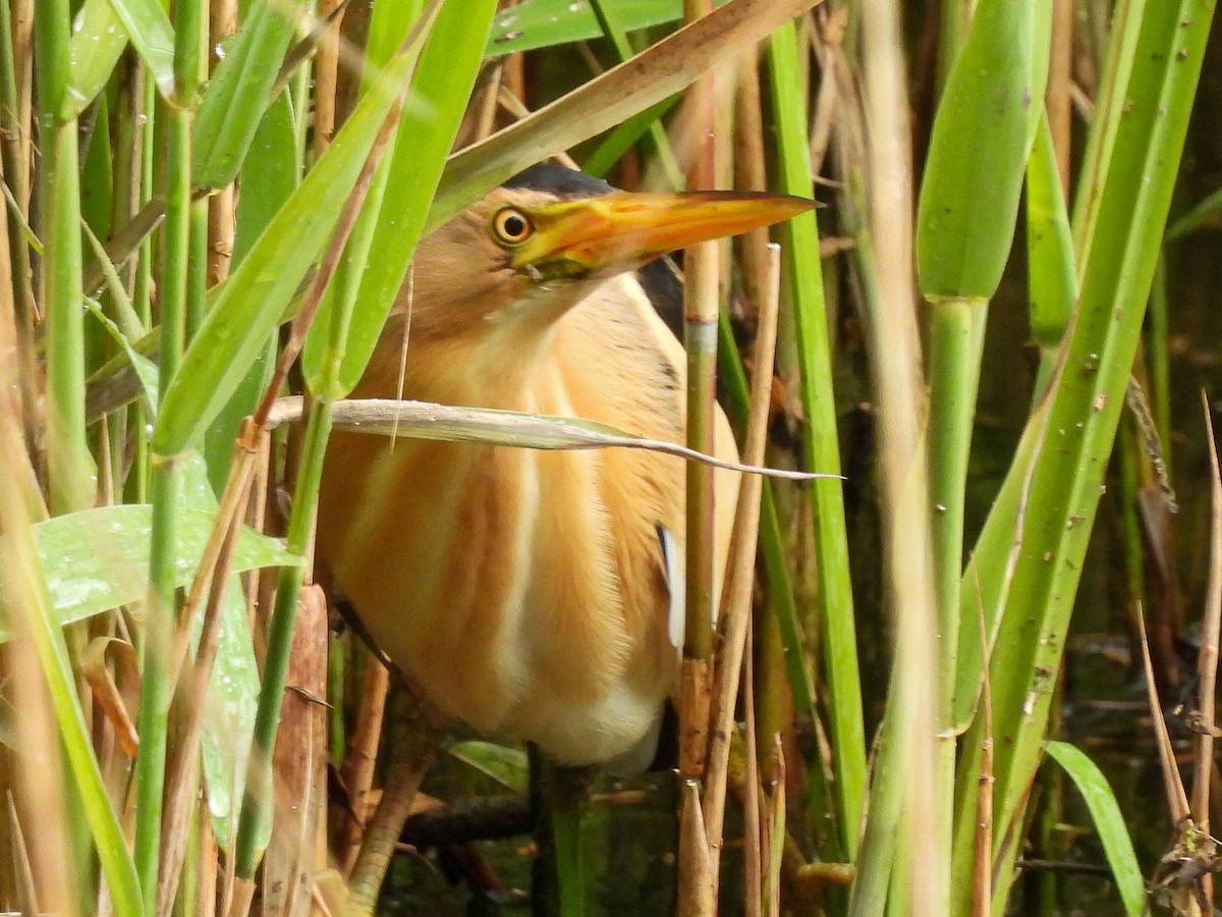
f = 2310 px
(1) The bird seen at (521, 521) less wide than 0.17 m? Reply YES or NO.
Solution: YES
(2) As seen in the photo, which lies farther from the camera: the bird seen at (521, 521) or the dry brown reed stem seen at (741, 569)?
Solution: It would be the bird.
